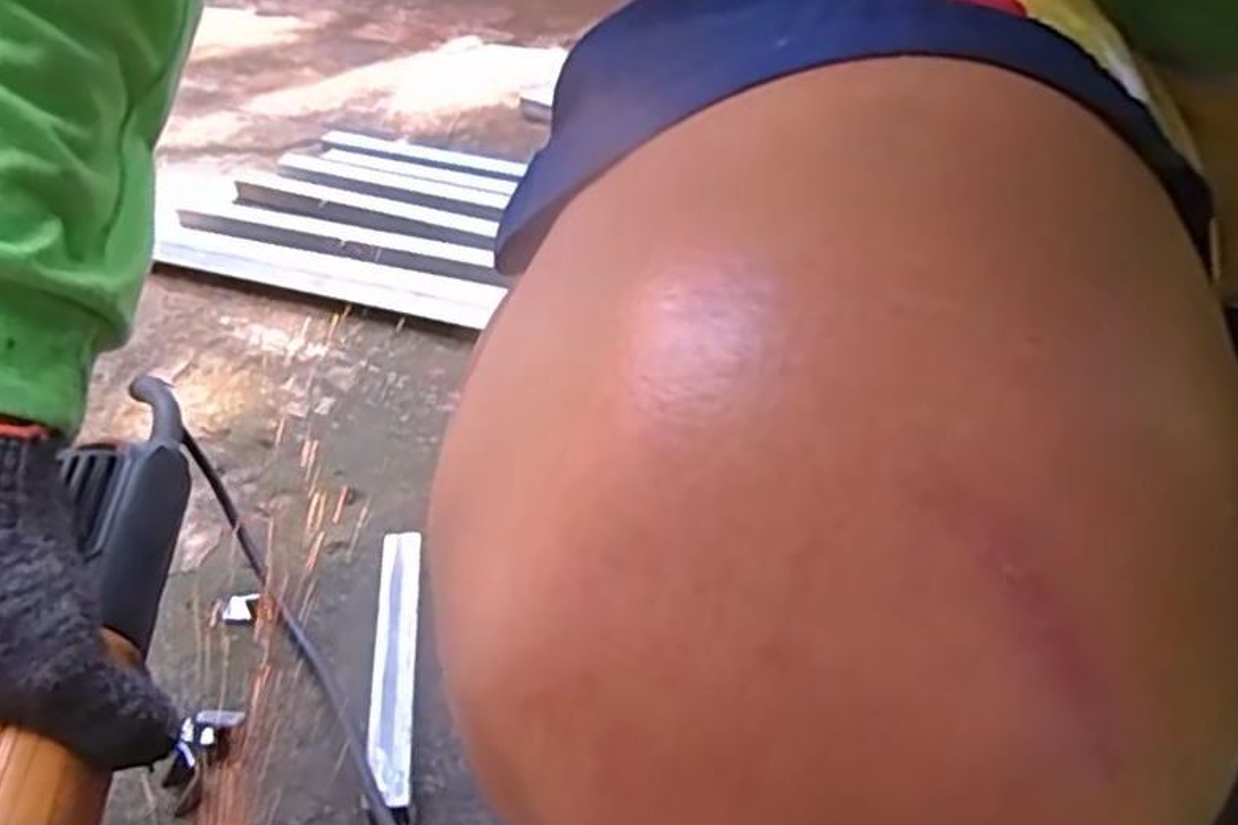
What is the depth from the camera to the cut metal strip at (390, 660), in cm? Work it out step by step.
Edges: (398, 531), (388, 806)
True size parallel to the image plane ≈ 13.1 cm
Size in the image = √((398 − 388)² + (806 − 531)²) = 275 px
Focal length ≈ 990 px
Depth = focal length × true size ÷ size in the image = 990 × 13.1 ÷ 275 = 47.2 cm
